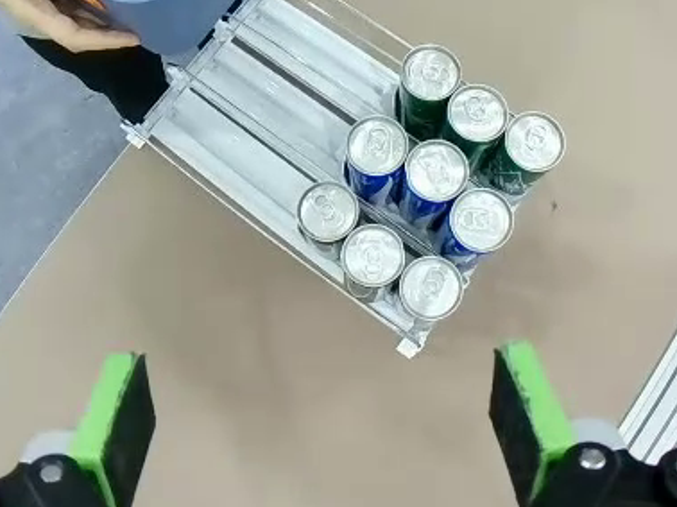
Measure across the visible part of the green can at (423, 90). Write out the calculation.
True size ≈ 4.4 cm
Opposite edges: (400, 81), (448, 100)
Size in pixels = √((448 − 400)² + (100 − 81)²) = 52 px
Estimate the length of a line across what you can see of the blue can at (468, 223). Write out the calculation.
True size ≈ 4.7 cm
Opposite edges: (452, 211), (499, 246)
Size in pixels = √((499 − 452)² + (246 − 211)²) = 59 px
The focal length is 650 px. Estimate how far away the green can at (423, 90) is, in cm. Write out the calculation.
Depth = focal length × true size / size in pixels = 650 × 4.4 / 52 = 55.0 cm
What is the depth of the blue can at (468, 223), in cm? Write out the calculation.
Depth = focal length × true size / size in pixels = 650 × 4.7 / 59 = 51.8 cm
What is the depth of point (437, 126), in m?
0.582
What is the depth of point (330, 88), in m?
0.683
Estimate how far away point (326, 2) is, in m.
0.718
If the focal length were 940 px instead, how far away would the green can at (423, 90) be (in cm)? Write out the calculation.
Depth = focal length × true size / size in pixels = 940 × 4.4 / 52 = 79.5 cm
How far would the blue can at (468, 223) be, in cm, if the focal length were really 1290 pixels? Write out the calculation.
Depth = focal length × true size / size in pixels = 1290 × 4.7 / 59 = 102.8 cm
